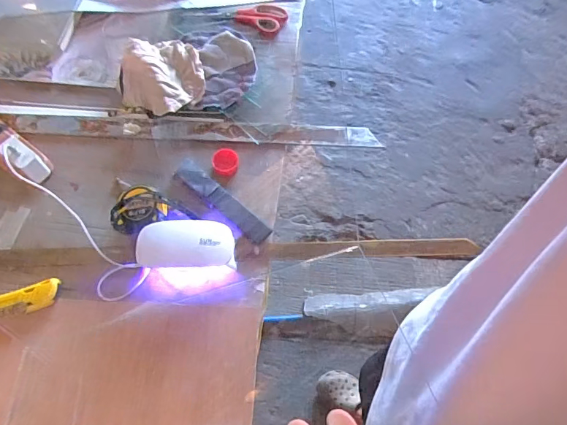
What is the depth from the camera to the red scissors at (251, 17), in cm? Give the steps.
Opposite edges: (186, 13), (274, 36)
True span across the line of sight ≈ 17.5 cm
Span in the image = √((274 - 186)² + (36 - 13)²) = 91 px
Focal length ≈ 420 px
Distance from the camera = focal length · true span / span in the image = 420 · 17.5 / 91 = 80.8 cm
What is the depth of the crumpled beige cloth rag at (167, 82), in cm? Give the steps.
Opposite edges: (118, 77), (205, 77)
True span across the line of sight ≈ 14.7 cm
Span in the image = 205 - 118 = 87 px
Distance from the camera = focal length · true span / span in the image = 420 · 14.7 / 87 = 71.0 cm
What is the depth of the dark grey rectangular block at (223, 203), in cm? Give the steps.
Opposite edges: (180, 166), (266, 240)
True span across the line of sight ≈ 17.1 cm
Span in the image = √((266 - 180)² + (240 - 166)²) = 113 px
Distance from the camera = focal length · true span / span in the image = 420 · 17.1 / 113 = 63.6 cm
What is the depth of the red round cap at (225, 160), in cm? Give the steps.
Opposite edges: (225, 148), (225, 177)
True span across the line of sight ≈ 4.5 cm
Span in the image = 177 - 148 = 29 px
Distance from the camera = focal length · true span / span in the image = 420 · 4.5 / 29 = 65.2 cm
